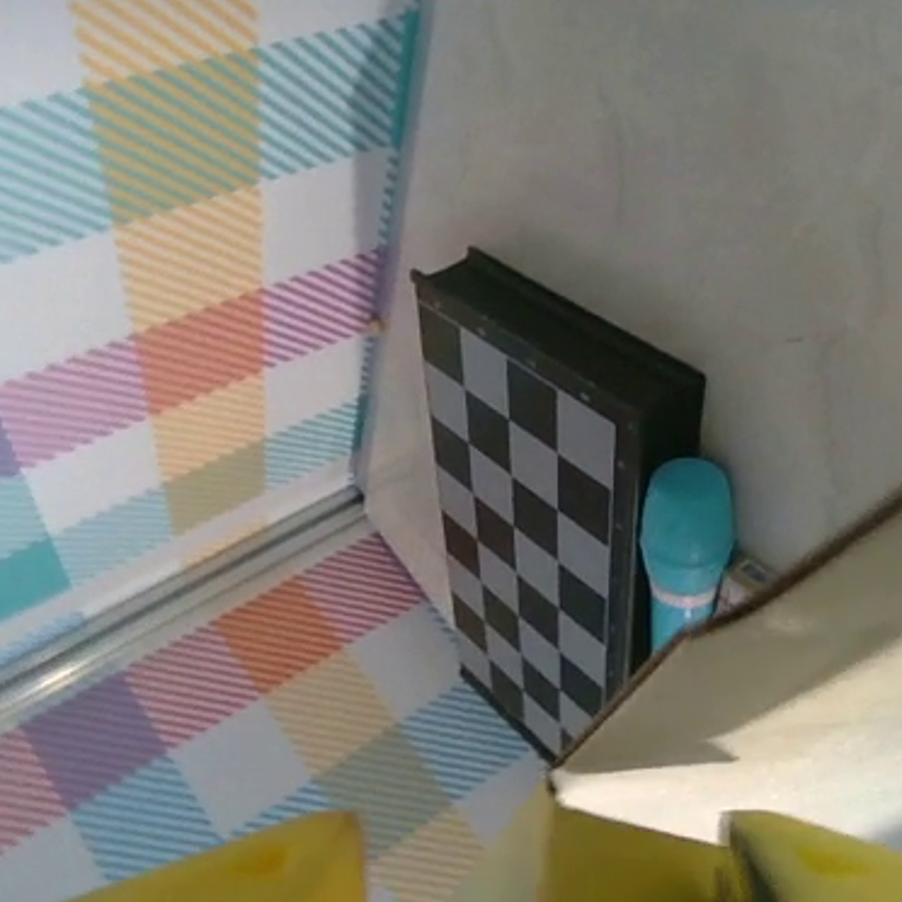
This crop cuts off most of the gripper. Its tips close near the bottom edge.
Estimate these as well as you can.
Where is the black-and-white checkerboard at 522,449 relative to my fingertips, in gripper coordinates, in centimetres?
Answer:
Left by 0.5cm, down by 13.4cm and forward by 41.4cm
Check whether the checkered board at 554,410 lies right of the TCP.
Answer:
Yes
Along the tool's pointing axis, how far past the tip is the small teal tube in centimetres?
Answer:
32.7cm
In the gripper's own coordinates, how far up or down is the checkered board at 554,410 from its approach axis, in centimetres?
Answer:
Down by 9.9cm
